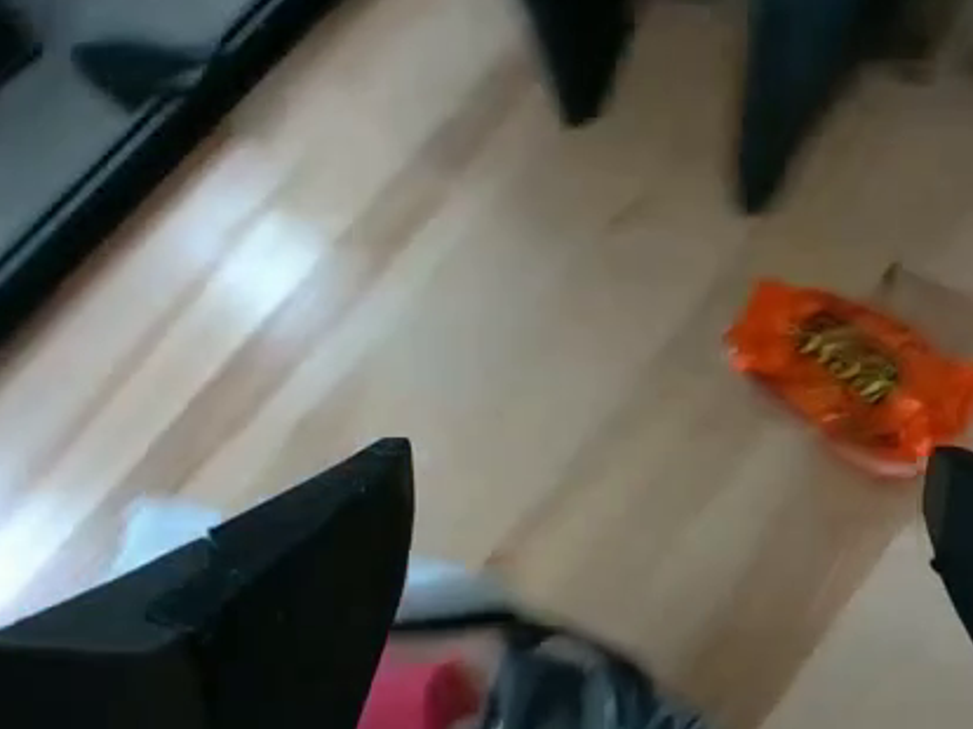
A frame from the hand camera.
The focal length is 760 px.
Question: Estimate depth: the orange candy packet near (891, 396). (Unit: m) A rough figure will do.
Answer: 0.21

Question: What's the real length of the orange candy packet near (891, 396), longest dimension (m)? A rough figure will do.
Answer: 0.07

